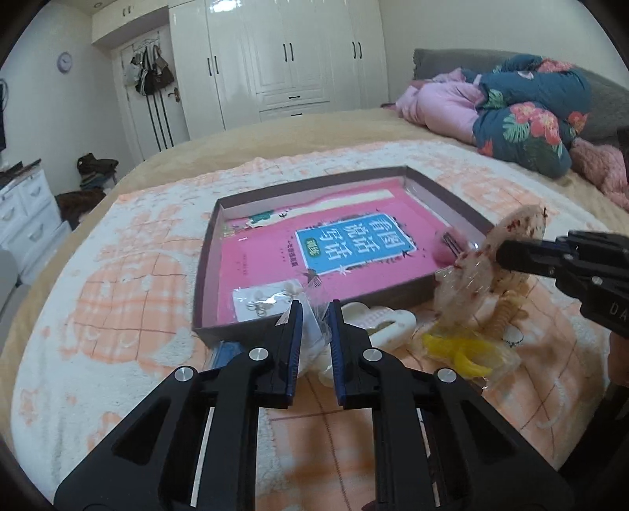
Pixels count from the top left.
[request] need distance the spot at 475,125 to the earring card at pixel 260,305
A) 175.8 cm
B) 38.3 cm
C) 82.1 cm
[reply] C) 82.1 cm
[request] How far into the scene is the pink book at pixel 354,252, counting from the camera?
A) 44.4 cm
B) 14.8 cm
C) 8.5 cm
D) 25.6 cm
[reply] D) 25.6 cm
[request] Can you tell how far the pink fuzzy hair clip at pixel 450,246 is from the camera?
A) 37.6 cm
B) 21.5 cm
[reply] B) 21.5 cm
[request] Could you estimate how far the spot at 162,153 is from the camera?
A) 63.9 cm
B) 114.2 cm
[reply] B) 114.2 cm
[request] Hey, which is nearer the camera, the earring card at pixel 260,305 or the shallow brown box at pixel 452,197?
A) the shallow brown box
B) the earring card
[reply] B) the earring card
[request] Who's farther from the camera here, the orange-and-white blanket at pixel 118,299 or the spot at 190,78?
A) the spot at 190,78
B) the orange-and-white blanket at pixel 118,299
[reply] A) the spot at 190,78
